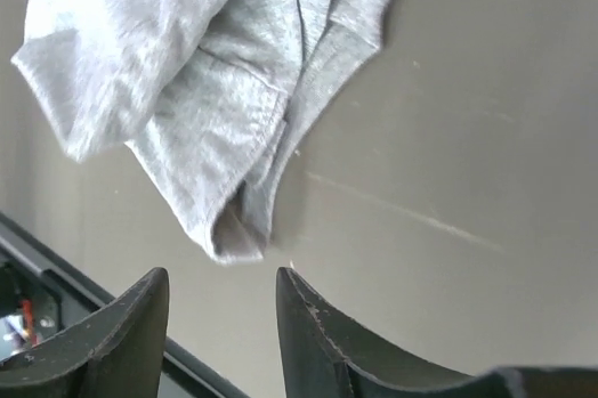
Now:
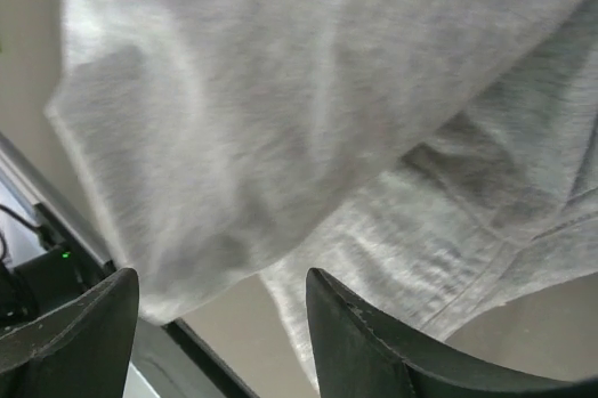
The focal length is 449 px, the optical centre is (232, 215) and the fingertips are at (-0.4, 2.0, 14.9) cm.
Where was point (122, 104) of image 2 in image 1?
[61, 53]
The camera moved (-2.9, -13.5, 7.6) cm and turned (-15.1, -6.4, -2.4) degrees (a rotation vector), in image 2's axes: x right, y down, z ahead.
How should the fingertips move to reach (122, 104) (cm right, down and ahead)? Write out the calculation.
Match in image 1: (61, 53)
Lens distortion: small
Corrected for the turn = (61, 53) rotated by (15.1, 6.4, 2.4) degrees = (106, -96)
Shift in y = -96 - 104 = -200 px
Pixels from centre = -96 - 215 = -311 px
Depth = (focal length * move down - pixels from centre * move ahead) / shift = (449 * (-13.5) - (-311) * 7.6) / (-200) = (-6061.5 - (-2363.6)) / (-200) = -3697.9 / (-200) = 18.5 cm
Right of the camera = (x - centre x) * depth / focal length = (122 - 232) * 18.5 / 449 = -4.5 cm
Down from the camera = (y - centre y) * depth / focal length = (104 - 215) * 18.5 / 449 = -4.6 cm
Offset = (right, down, depth) - fingertips = (-4.5, -4.6, 18.5) - (-0.4, 2.0, 14.9) = (-4.1, -6.6, 3.6) cm
Between the fingers? no
